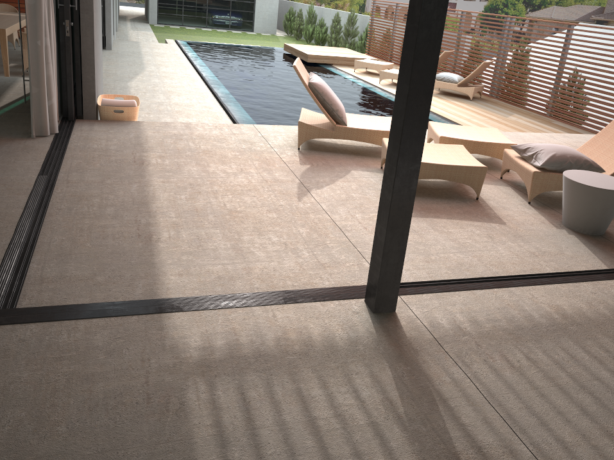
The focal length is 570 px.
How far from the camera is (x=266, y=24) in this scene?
30.5 metres

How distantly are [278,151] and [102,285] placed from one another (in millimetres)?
2894

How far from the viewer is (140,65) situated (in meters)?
11.5

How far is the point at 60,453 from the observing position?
6.25 ft

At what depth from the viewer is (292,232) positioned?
12.3ft

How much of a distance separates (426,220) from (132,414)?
2.69m

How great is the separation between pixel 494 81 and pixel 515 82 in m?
0.63

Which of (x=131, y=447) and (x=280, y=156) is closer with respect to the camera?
(x=131, y=447)

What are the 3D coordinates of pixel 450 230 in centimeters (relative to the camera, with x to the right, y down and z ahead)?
(103, 1, 404)

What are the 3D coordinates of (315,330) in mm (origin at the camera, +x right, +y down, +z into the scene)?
(39, 469, 2688)

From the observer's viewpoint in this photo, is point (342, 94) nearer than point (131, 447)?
No

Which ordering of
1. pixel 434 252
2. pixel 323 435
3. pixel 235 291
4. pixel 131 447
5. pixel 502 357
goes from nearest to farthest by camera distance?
pixel 131 447 < pixel 323 435 < pixel 502 357 < pixel 235 291 < pixel 434 252

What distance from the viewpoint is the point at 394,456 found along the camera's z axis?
203cm

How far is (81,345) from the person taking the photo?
2422mm

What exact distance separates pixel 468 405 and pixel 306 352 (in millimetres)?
702

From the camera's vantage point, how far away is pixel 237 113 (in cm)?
830

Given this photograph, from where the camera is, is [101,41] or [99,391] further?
[101,41]

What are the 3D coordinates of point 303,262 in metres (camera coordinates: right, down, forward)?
(-0.02, 0.19, 3.36)

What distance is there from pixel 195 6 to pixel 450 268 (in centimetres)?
2918

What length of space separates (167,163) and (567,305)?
3.26 meters

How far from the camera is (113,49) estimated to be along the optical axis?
13.4 meters

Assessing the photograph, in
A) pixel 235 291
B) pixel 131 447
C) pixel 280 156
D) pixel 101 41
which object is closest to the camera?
pixel 131 447

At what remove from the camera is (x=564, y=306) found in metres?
3.14
